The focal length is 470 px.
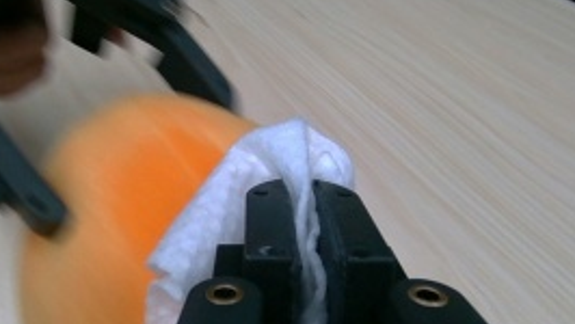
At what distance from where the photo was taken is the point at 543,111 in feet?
1.161

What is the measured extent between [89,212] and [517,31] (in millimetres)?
427

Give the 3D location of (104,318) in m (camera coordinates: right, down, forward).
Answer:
(-0.041, 0.035, 0.100)

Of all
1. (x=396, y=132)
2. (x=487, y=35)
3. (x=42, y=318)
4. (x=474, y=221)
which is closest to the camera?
(x=42, y=318)

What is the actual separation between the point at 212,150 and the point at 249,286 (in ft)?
0.195

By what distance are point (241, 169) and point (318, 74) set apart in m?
0.256

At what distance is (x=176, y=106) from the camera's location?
138 millimetres

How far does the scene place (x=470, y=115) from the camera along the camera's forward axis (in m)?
0.341

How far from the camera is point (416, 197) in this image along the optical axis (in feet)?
0.918

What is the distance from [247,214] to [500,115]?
30.5cm

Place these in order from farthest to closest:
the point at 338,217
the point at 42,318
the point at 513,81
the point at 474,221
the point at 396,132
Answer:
the point at 513,81 → the point at 396,132 → the point at 474,221 → the point at 42,318 → the point at 338,217

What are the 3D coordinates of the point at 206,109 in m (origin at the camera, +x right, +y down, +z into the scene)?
(-0.025, -0.016, 0.142)

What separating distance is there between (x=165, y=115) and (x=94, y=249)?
1.72 inches

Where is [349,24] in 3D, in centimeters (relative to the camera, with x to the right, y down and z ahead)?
(5.2, -11.7, 41.2)

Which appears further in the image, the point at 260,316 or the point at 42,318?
the point at 42,318

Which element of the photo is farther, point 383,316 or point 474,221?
point 474,221

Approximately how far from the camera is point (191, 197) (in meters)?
0.110

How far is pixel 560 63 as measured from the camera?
403mm

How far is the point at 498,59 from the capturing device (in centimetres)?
39.7

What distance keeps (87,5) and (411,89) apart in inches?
9.64

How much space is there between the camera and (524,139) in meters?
0.328

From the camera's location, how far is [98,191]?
115 millimetres
